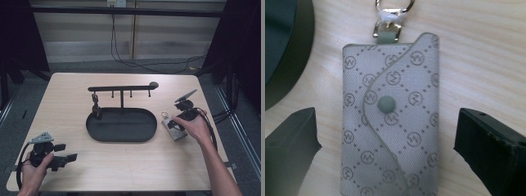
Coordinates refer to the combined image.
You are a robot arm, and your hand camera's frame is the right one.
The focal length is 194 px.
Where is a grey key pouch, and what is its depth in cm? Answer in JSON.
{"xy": [389, 127], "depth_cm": 11.4}
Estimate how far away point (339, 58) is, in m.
0.146
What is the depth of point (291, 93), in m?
0.151
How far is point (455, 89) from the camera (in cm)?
13.6
